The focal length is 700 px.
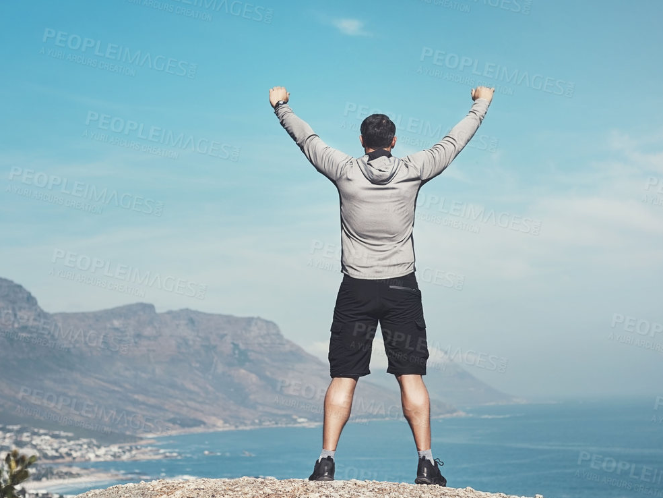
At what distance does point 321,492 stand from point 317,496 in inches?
4.3

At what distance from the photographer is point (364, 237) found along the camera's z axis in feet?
23.6

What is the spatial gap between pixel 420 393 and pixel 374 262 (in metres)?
1.46

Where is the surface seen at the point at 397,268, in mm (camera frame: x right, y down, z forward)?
(691, 211, 7152)

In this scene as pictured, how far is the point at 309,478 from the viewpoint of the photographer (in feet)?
24.9

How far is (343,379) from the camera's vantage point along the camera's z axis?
7254 millimetres

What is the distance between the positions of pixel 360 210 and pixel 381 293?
0.86 metres

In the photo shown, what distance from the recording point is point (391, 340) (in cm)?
715

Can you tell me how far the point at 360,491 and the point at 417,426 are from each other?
0.92m

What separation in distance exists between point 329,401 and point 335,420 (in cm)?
22

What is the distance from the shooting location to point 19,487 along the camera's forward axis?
444cm

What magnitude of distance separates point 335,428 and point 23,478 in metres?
3.81

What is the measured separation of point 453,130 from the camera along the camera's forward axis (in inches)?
292

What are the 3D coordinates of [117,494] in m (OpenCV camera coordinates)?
(-2.35, 2.74, 7.88)

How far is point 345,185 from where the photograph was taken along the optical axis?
716 centimetres

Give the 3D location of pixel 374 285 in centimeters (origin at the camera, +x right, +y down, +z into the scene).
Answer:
(46, 38, 711)

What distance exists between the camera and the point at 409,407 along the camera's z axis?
723cm

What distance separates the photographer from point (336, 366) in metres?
7.28
